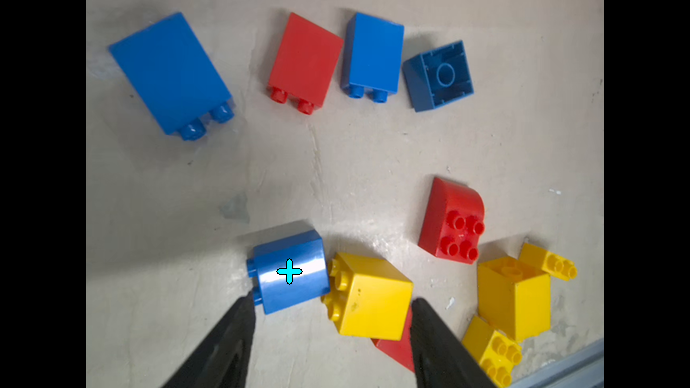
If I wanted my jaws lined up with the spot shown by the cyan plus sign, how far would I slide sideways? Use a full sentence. The side offset from the fingertips to the spot shown by the cyan plus sign works out to 0.9 in left.
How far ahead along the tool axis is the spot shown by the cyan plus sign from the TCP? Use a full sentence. Measured along the approach axis, the fingertips are short of the spot shown by the cyan plus sign by 1.8 in.
